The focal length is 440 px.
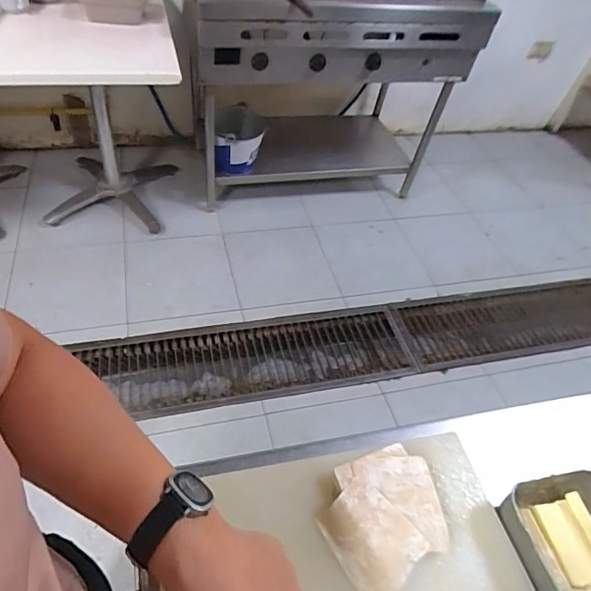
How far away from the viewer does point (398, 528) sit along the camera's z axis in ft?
1.313

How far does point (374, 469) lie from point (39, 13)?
1.831 metres

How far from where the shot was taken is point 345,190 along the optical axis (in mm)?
2202

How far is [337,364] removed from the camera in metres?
1.776

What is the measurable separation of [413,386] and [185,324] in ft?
2.798

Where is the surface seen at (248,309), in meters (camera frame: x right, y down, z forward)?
(-0.189, 0.052, 1.694)

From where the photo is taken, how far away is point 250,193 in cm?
212.9

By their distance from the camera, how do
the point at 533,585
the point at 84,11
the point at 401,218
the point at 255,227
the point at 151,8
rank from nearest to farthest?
1. the point at 533,585
2. the point at 84,11
3. the point at 151,8
4. the point at 255,227
5. the point at 401,218

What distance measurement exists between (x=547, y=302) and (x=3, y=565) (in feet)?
7.429

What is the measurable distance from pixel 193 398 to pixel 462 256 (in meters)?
1.361

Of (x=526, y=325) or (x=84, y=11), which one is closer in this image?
(x=84, y=11)

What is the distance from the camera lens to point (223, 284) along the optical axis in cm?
174.8

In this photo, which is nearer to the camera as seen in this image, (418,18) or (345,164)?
(418,18)

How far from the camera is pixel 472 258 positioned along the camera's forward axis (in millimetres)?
2089

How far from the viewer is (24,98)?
2000mm

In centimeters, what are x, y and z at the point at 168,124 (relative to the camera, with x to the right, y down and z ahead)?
(-71.9, -96.8, 234.9)

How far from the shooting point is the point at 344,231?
80.00 inches

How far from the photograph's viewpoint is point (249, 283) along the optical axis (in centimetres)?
177.7

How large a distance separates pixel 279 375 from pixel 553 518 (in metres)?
1.311

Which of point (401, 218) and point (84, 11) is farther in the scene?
point (401, 218)

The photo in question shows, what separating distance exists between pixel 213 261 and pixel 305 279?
396mm

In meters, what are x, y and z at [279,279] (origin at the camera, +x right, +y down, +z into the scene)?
(-0.072, -0.068, 1.802)

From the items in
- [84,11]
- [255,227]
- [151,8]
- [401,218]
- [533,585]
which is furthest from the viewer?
[401,218]
